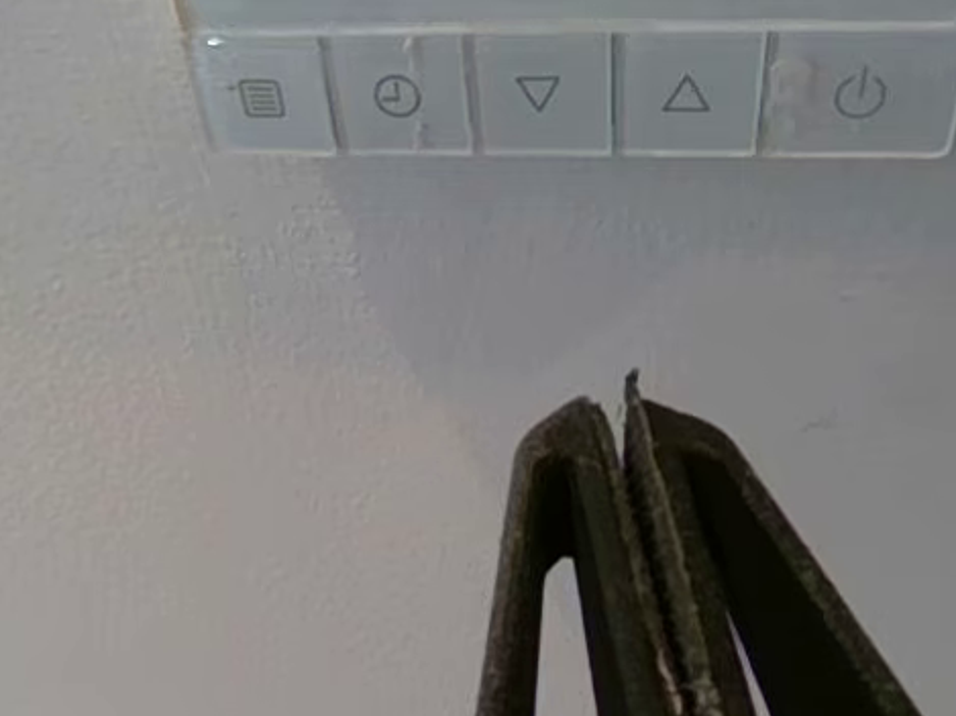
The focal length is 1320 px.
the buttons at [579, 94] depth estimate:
14 centimeters.
